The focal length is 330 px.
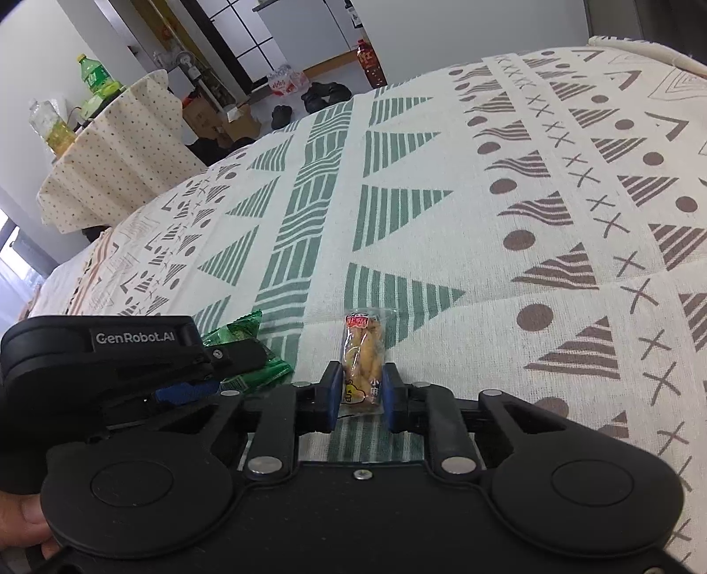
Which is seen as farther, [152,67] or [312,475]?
[152,67]

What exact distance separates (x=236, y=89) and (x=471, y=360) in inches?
137.17

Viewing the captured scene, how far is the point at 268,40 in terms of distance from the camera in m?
2.27

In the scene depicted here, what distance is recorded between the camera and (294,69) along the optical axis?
6.681ft

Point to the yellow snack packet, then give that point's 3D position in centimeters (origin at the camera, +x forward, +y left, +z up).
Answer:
[363,353], at (13.9, 0.0, -2.7)

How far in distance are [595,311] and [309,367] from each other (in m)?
0.15

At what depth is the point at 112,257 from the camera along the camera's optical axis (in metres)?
0.52

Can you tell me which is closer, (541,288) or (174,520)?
(174,520)

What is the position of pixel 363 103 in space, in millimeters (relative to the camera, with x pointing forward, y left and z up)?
(359, -1, 228)

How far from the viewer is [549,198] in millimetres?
175

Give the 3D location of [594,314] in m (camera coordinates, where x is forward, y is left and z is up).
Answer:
(0.129, -0.111, -0.012)

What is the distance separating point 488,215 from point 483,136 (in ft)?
0.30

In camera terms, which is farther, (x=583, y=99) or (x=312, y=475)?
(x=583, y=99)

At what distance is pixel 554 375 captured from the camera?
12.5cm

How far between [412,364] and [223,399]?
0.319ft

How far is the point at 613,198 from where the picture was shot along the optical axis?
0.15 m

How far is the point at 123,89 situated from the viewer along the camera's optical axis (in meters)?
0.59

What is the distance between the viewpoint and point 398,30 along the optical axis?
1.01m
